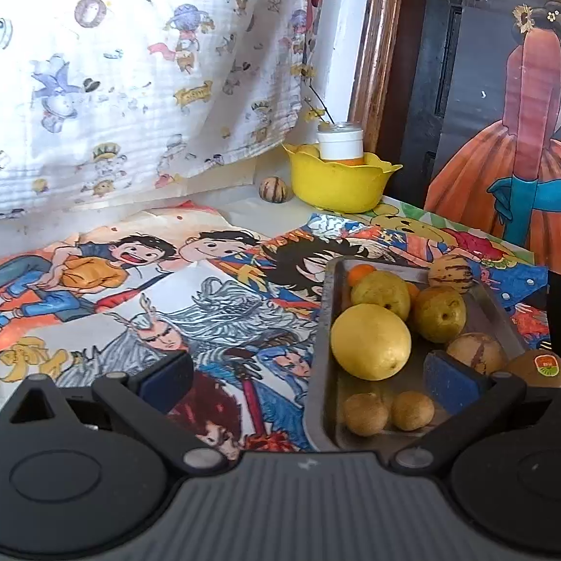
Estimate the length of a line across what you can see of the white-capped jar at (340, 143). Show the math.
Physical size ≈ 7.6 cm
Opposite edges: (319, 144), (363, 143)
Apparent size = √((363 - 319)² + (144 - 143)²) = 44 px
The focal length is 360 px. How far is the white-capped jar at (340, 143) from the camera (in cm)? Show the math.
Depth = focal length · physical size / apparent size = 360 · 7.6 / 44 = 62.2 cm
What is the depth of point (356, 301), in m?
0.313
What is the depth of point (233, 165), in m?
0.579
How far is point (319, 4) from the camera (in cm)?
60.4
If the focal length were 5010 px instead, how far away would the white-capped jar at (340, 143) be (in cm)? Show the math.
Depth = focal length · physical size / apparent size = 5010 · 7.6 / 44 = 865.4 cm
